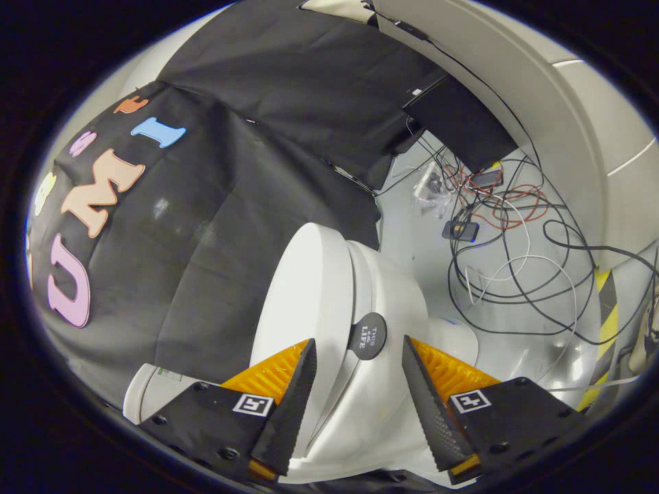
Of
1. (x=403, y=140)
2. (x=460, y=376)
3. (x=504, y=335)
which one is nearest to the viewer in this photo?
(x=460, y=376)

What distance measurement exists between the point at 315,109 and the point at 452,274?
3.114ft

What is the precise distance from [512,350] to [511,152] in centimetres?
55.6

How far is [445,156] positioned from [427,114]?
1.062 ft

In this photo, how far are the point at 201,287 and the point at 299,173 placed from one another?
65.0 cm

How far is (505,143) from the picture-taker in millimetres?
385

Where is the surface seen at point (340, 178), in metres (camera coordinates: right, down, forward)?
(0.048, -0.391, 1.062)

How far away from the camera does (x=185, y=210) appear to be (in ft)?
2.099

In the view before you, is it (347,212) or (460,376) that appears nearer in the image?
(460,376)

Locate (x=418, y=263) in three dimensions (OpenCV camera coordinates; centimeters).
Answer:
(26.5, 5.7, 63.5)

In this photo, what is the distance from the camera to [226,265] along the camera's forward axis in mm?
666

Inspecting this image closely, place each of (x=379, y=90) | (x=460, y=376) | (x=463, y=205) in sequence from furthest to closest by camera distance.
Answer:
1. (x=379, y=90)
2. (x=463, y=205)
3. (x=460, y=376)

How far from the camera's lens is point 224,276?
25.60 inches

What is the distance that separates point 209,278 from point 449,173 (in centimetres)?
85.1

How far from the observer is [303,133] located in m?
0.924

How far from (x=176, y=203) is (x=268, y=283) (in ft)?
1.502

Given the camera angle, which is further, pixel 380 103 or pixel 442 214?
pixel 380 103

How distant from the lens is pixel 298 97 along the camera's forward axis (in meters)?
0.793

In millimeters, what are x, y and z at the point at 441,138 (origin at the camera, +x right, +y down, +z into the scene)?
(269, -324, 456)

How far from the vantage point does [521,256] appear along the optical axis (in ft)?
1.048

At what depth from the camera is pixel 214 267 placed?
0.642 metres

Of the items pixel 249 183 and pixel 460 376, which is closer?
pixel 460 376

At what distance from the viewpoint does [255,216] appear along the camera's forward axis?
78.9 centimetres
